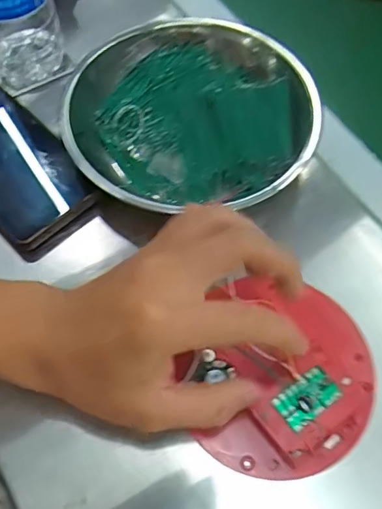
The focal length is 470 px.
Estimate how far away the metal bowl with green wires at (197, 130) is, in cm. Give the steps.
Opposite edges: (60, 116), (322, 116)
Real size ~ 20.7 cm
Apparent size = 322 - 60 = 262 px
Distance from the camera = focal length * real size / apparent size = 470 * 20.7 / 262 = 37.1 cm
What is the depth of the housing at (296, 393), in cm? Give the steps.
Opposite edges: (265, 278), (265, 479)
Real size ~ 12.1 cm
Apparent size = 479 - 278 = 201 px
Distance from the camera = focal length * real size / apparent size = 470 * 12.1 / 201 = 28.3 cm
